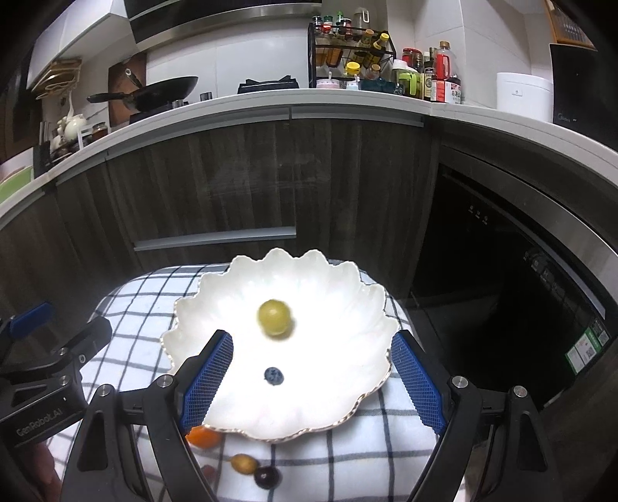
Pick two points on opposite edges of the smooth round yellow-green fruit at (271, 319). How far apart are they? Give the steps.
Physical size: about 4.4 cm
Edges: (258, 322), (291, 315)
Size in the image = sqrt((291 - 258)^2 + (322 - 315)^2) = 34 px
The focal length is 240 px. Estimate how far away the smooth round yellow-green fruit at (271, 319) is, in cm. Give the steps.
Distance = focal length * physical size / size in the image = 240 * 4.4 / 34 = 31.1 cm
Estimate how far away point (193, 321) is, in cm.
29.9
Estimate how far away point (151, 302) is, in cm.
37.5
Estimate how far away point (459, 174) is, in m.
0.465
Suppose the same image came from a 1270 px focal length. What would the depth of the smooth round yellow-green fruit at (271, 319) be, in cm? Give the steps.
Distance = focal length * physical size / size in the image = 1270 * 4.4 / 34 = 164.4 cm
